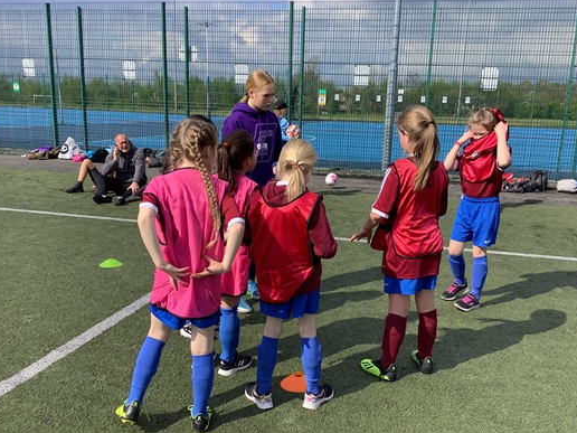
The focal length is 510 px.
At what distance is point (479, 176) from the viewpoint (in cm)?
441

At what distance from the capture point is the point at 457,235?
4628mm

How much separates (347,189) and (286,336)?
6.85 m

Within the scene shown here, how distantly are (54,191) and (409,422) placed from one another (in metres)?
8.53

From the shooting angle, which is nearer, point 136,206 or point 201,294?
point 201,294

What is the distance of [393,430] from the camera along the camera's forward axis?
2.80m

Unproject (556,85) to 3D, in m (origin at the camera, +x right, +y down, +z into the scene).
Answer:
(5.74, -2.80, 10.75)

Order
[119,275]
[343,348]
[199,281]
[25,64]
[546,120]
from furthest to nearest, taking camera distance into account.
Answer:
[25,64]
[546,120]
[119,275]
[343,348]
[199,281]

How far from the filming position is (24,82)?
48.7ft

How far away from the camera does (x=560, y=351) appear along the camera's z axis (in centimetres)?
373

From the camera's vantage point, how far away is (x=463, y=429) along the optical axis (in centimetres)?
281

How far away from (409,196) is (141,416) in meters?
2.02

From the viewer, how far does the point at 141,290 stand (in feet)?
15.7

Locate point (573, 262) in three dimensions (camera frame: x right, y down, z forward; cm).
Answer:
(335, 54, 590)

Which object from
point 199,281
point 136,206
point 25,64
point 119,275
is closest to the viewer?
point 199,281

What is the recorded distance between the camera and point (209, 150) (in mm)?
2646

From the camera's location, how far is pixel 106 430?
2744mm

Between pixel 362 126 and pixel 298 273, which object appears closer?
pixel 298 273

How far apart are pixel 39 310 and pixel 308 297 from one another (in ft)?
8.45

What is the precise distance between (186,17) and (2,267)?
886 centimetres

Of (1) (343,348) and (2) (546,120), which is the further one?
(2) (546,120)

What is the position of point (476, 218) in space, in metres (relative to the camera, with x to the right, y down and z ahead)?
(1.68, 0.02, 4.48)

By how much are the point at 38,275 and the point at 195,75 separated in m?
8.70
